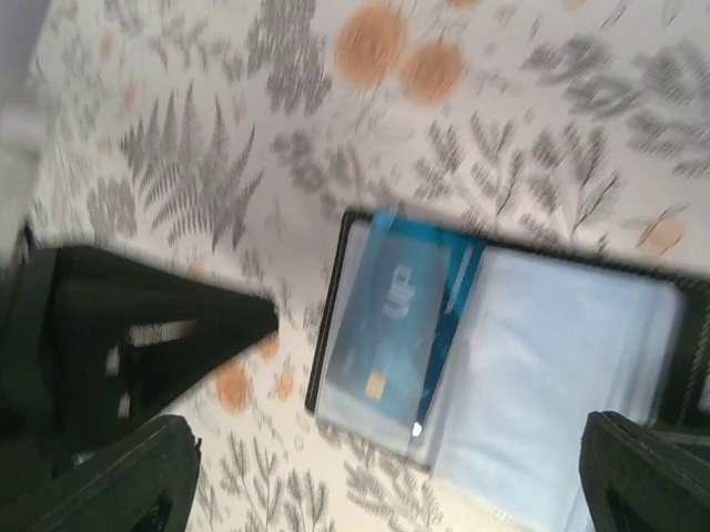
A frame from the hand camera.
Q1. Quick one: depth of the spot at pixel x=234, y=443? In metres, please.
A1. Its depth is about 0.28 metres.

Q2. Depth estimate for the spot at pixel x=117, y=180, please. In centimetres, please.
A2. Close to 36 centimetres.

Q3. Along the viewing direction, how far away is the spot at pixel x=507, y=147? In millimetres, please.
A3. I'd say 192 millimetres.

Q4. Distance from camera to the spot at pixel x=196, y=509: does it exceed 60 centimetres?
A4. no

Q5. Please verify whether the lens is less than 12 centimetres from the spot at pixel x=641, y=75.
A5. no

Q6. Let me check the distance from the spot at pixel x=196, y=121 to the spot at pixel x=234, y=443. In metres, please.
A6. roughly 0.20 metres

